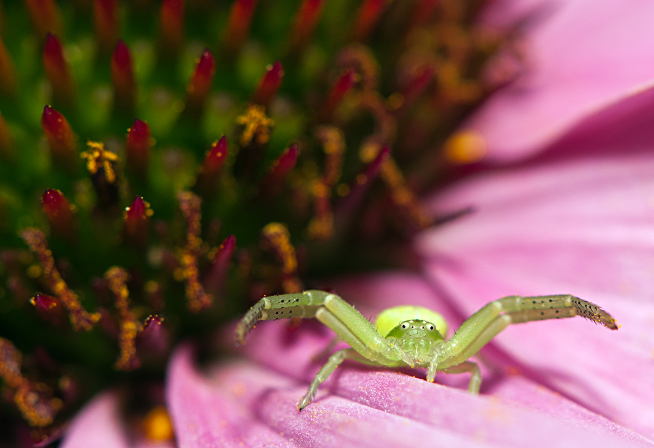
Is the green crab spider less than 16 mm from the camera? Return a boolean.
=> false
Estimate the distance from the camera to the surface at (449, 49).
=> about 56 mm
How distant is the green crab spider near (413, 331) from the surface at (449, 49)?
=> about 22 mm
